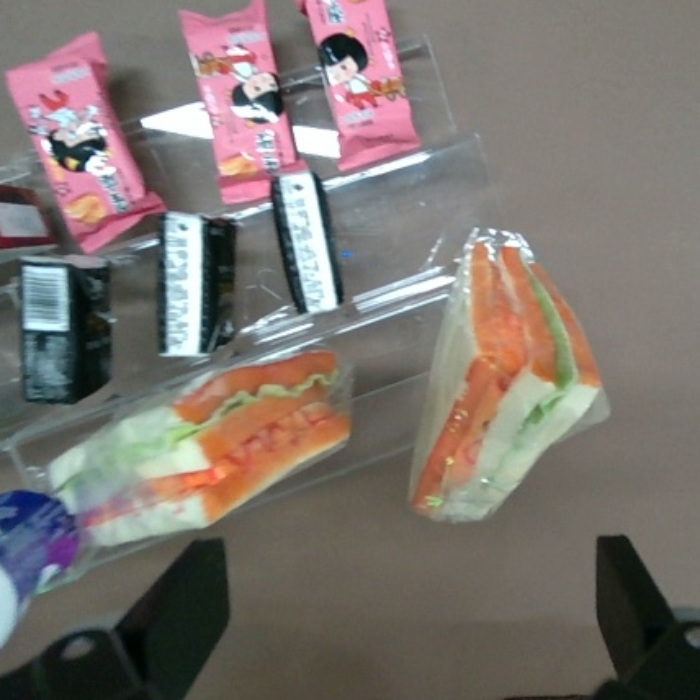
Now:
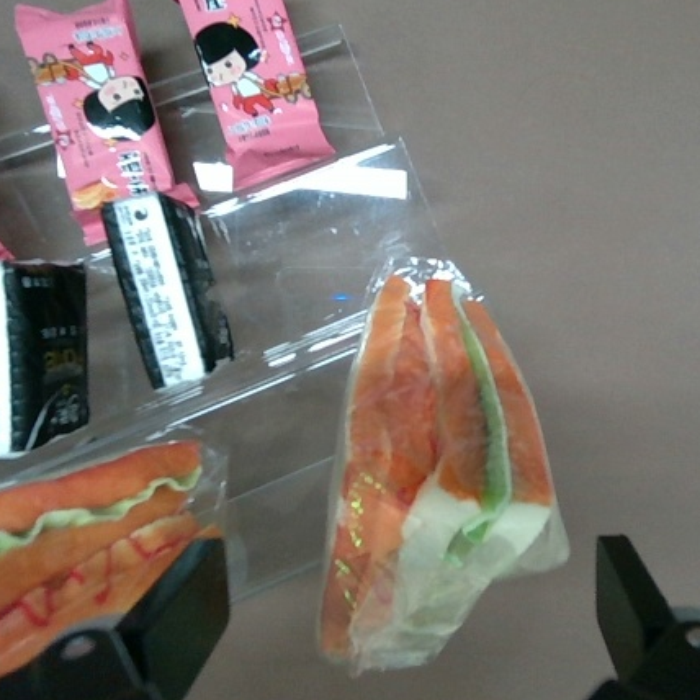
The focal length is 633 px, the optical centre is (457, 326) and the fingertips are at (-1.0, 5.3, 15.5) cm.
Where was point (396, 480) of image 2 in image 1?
[502, 370]
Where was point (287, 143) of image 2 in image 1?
[384, 131]
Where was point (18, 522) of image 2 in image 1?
[250, 387]
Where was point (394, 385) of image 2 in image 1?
[494, 314]
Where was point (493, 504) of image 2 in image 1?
[562, 385]
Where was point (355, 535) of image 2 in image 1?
[465, 410]
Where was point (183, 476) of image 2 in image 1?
[328, 375]
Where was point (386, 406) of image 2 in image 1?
[492, 326]
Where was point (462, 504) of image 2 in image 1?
[544, 384]
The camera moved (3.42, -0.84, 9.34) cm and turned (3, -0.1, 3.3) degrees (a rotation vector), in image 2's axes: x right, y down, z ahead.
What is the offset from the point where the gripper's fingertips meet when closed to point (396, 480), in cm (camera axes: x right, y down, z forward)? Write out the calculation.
Match in image 1: (502, 370)
Lens distortion: small
Corrected for the turn = (502, 370) rotated by (-3, 0.1, -3.3) degrees = (507, 401)
Parallax in x = 507 - 396 = 111 px
Pixels from centre = 507 - 457 = 50 px
Depth = (focal length · move right - pixels from centre · move ahead) / parallax = (633 · 3.42 - 50 · 9.34) / 111 = (2164.86 - 467) / 111 = 1697.86 / 111 = 15.3 cm
Right of the camera = (x - centre x) · depth / focal length = (396 - 457) · 15.3 / 633 = -1.5 cm
Down from the camera = (y - centre y) · depth / focal length = (480 - 326) · 15.3 / 633 = 3.7 cm
From the fingertips = (right, down, depth) - fingertips = (-1.5, 3.7, 15.3) - (-1.0, 5.3, 15.5) = (-0.5, -1.6, -0.2) cm
If I closed now, would that point be between the fingertips? maybe
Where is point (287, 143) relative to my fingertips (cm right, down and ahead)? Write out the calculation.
Match in image 1: (384, 131)
Lens distortion: small
Corrected for the turn = (384, 131) rotated by (-3, 0.1, -3.3) degrees = (376, 171)
Parallax in x = 376 - 287 = 89 px
Pixels from centre = 376 - 457 = -81 px
Depth = (focal length · move right - pixels from centre · move ahead) / parallax = (633 · 3.42 - (-81) · 9.34) / 89 = (2164.86 - (-756.54)) / 89 = 2921.4 / 89 = 32.8 cm
Right of the camera = (x - centre x) · depth / focal length = (287 - 457) · 32.8 / 633 = -8.8 cm
Down from the camera = (y - centre y) · depth / focal length = (143 - 326) · 32.8 / 633 = -9.5 cm
From the fingertips = (right, down, depth) - fingertips = (-8.8, -9.5, 32.8) - (-1.0, 5.3, 15.5) = (-7.8, -14.8, 17.3) cm
If I closed now, would that point be between the fingertips? no
